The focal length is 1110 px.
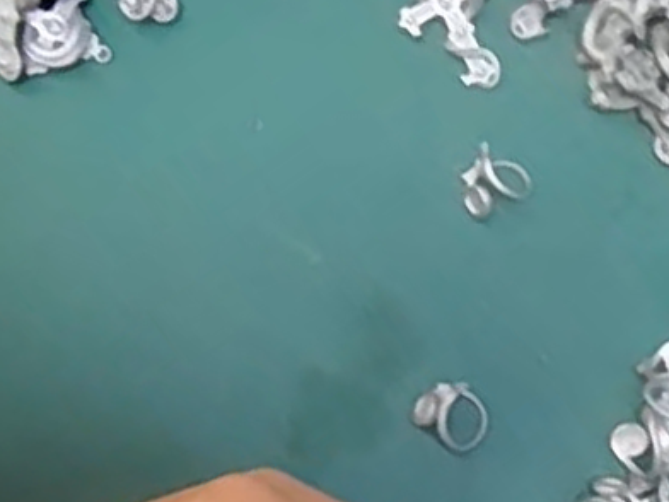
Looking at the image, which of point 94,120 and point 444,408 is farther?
point 94,120

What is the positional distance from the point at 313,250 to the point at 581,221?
90 millimetres

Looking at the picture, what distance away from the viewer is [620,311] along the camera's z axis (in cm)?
35.6

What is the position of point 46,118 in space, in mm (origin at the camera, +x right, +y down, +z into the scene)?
(-98, -45, 385)

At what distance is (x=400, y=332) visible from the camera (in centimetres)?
36.0

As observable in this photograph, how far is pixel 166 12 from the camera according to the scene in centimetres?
38.5

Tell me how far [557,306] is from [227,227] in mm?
112

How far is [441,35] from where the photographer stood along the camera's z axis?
381mm

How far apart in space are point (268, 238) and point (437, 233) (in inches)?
2.22

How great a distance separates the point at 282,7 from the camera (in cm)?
38.9

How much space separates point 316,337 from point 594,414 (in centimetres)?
9.3

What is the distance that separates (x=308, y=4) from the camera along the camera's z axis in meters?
0.39

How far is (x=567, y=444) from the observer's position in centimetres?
34.5

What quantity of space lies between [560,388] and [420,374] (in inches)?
1.78

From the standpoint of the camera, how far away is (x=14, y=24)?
378 millimetres

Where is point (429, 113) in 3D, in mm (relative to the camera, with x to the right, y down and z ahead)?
(32, -47, 377)

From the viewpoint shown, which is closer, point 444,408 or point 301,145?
point 444,408

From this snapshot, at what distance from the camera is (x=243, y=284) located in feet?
1.21

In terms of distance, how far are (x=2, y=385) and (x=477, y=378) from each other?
15.2cm

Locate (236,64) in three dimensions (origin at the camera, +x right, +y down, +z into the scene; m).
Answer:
(-0.034, -0.064, 0.384)
